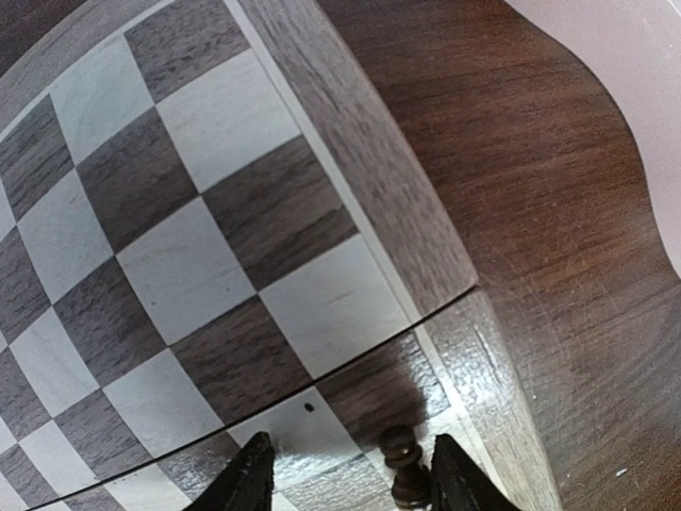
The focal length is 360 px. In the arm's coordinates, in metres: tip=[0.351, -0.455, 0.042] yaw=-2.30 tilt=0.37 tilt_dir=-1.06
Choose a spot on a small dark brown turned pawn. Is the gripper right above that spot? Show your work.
Small dark brown turned pawn: pixel (402, 452)
Going straight down, the gripper lands at: (352, 442)
Offset right in the picture ~ 0.014 m
Offset up in the picture ~ -0.002 m
Picture right, in the arm's axes = (cos(yaw), sin(yaw)) = (cos(-2.30), sin(-2.30)) = (-0.666, -0.746)
Picture up, in the arm's axes = (-sin(yaw), cos(yaw)) = (0.746, -0.666)
Move = offset right * picture right + offset up * picture up = 0.014 * (-0.666, -0.746) + (-0.002) * (0.746, -0.666) = (-0.011, -0.009) m
Goal = tip + move = (0.351, -0.455) + (-0.011, -0.009) = (0.340, -0.464) m
Distance to move = sqrt((-0.011)**2 + (-0.009)**2) = 0.014 m
Lined up (within 0.02 m)? 0.014 < 0.02, so yes
